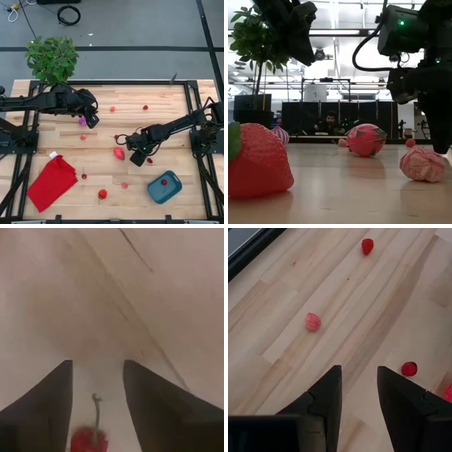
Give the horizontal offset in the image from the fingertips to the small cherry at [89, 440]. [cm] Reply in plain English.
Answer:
That's 0.5cm left.
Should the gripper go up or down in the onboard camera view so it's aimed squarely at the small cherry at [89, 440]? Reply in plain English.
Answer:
Nudge it down.
